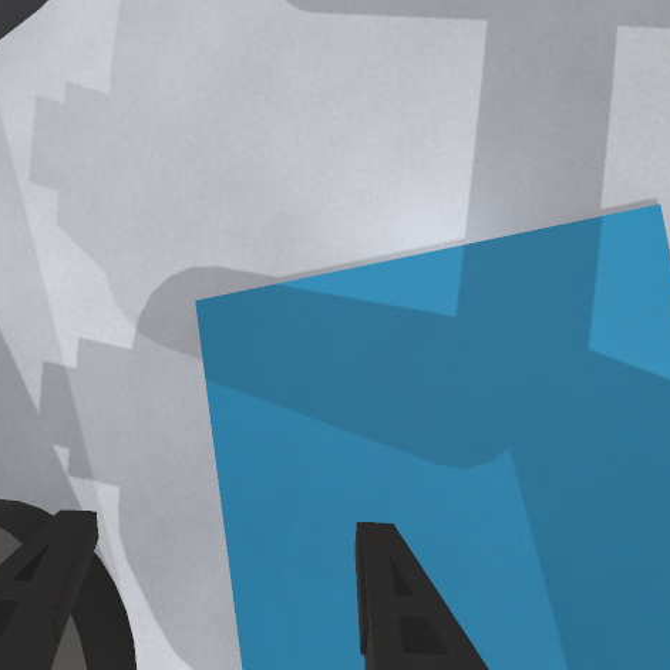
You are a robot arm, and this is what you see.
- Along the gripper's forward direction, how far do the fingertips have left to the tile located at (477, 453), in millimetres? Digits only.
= 19
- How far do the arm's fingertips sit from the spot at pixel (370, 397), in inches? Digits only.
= 1.4
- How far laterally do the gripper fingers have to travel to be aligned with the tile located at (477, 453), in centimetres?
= right 3.8
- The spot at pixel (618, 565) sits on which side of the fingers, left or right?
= right
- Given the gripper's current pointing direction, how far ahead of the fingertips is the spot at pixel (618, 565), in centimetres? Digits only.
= 0.6
